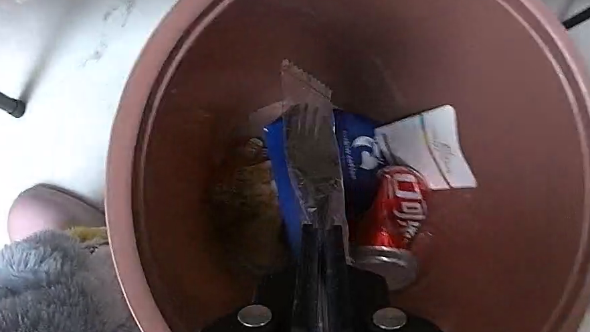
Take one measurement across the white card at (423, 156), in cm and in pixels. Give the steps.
Physical size ≈ 6.9 cm
Edge pixels: (411, 116), (434, 190)
Apparent size = √((434 − 411)² + (190 − 116)²) = 77 px
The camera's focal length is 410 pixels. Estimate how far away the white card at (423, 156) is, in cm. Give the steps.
Depth = focal length × physical size ÷ apparent size = 410 × 6.9 ÷ 77 = 36.7 cm
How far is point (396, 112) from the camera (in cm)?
37.6
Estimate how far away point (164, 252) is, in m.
0.166
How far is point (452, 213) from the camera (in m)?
0.332
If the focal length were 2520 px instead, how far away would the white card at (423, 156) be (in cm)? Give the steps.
Depth = focal length × physical size ÷ apparent size = 2520 × 6.9 ÷ 77 = 225.8 cm
